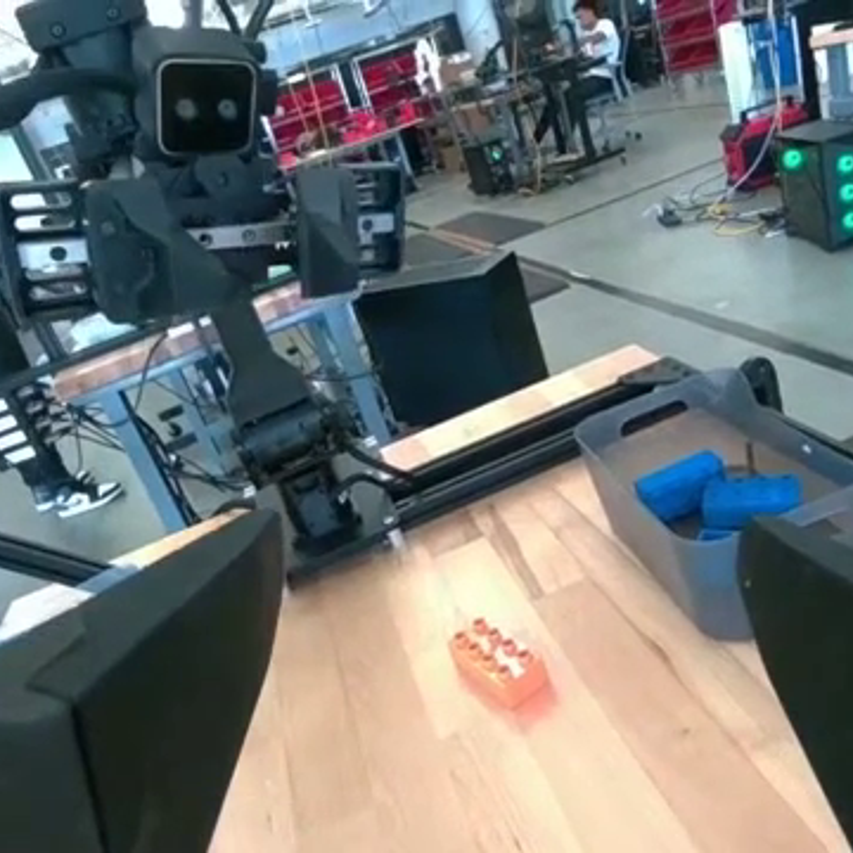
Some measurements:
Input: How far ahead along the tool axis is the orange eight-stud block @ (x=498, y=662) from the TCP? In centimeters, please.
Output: 29.5 centimeters more.
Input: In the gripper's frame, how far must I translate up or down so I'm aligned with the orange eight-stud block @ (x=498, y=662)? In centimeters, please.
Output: It's 25.1 centimeters down in the gripper's frame.
